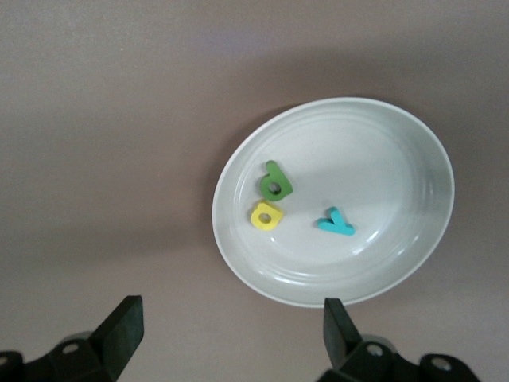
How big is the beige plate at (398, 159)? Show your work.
Real size ~ 19.4 cm
Edge pixels: (216, 241), (450, 163)
Size in the image = sqrt((450 - 216)**2 + (241 - 163)**2) = 247 px
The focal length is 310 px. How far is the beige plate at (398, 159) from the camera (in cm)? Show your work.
Distance = focal length * real size / size in the image = 310 * 19.4 / 247 = 24.3 cm
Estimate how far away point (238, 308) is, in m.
0.33
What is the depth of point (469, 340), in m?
0.36
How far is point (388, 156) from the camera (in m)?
0.25
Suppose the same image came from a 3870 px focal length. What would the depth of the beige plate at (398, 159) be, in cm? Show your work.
Distance = focal length * real size / size in the image = 3870 * 19.4 / 247 = 304.0 cm
